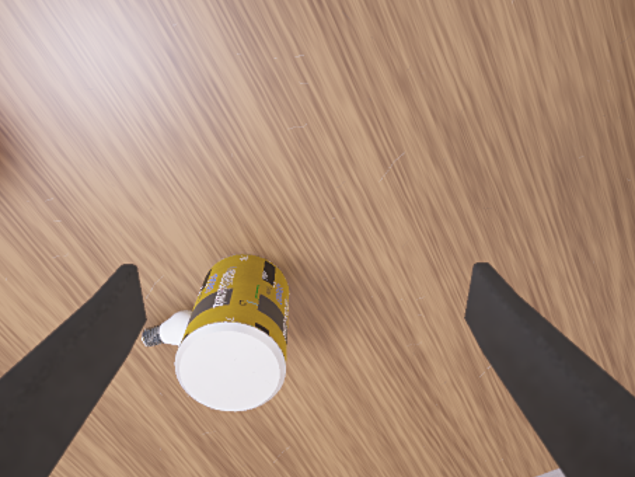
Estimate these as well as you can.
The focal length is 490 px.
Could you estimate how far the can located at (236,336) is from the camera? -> 30.7 cm
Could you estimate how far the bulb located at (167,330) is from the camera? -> 40.5 cm
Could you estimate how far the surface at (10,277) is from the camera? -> 40.7 cm
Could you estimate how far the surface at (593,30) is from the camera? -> 34.6 cm
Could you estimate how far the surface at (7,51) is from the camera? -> 33.8 cm
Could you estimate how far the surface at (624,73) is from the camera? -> 35.8 cm
